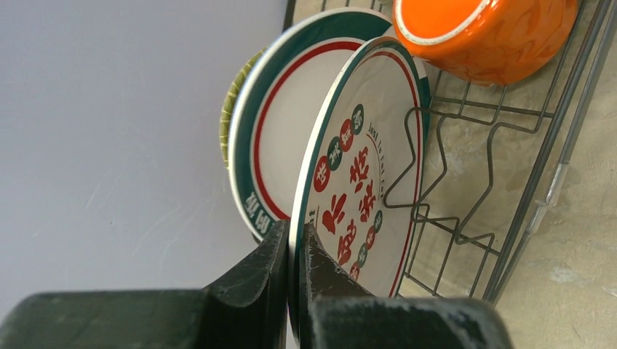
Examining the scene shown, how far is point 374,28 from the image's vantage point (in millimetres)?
232

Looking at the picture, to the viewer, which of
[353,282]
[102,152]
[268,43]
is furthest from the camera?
[268,43]

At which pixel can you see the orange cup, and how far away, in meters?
(488, 32), 0.180 meters

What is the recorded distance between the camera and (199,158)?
400mm

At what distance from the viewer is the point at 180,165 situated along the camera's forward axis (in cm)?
38.6

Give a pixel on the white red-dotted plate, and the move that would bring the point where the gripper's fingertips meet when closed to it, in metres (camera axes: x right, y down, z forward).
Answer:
[363, 182], offset (0.039, -0.020, 0.046)

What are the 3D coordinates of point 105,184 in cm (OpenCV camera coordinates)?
(-22.3, 0.9, 33.5)

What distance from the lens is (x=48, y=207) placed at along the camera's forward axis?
303 mm

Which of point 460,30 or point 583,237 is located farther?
point 583,237

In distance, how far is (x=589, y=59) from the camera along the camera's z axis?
22.1cm

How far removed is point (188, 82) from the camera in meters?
0.403

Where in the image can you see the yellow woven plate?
(225, 122)

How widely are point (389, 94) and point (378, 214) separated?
81 millimetres

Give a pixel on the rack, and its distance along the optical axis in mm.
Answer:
[509, 240], 259 mm

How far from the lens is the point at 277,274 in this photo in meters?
0.087

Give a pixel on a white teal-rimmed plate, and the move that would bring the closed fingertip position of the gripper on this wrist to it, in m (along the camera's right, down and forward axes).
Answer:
[283,139], offset (-0.014, -0.052, 0.087)

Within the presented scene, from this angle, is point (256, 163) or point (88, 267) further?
point (88, 267)

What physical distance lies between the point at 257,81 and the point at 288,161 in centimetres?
7.1

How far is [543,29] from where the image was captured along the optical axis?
7.60 inches

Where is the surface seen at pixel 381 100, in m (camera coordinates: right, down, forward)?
(0.042, -0.046, 0.191)

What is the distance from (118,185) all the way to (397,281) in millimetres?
306

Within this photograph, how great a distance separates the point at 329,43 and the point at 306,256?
169 millimetres
